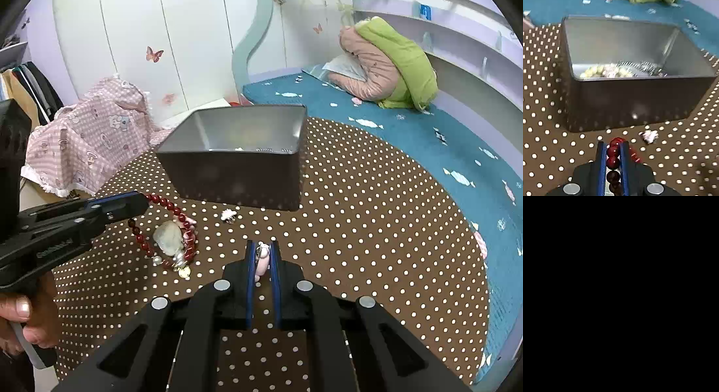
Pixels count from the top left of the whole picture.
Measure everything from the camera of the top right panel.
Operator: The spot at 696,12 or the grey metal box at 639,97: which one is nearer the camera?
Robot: The grey metal box at 639,97.
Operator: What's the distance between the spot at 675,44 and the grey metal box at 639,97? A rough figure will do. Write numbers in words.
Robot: Four inches.
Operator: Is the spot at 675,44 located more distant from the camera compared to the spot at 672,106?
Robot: Yes.
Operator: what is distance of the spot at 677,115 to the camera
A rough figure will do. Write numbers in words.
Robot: Nine inches.
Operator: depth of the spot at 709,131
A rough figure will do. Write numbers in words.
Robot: Nine inches.
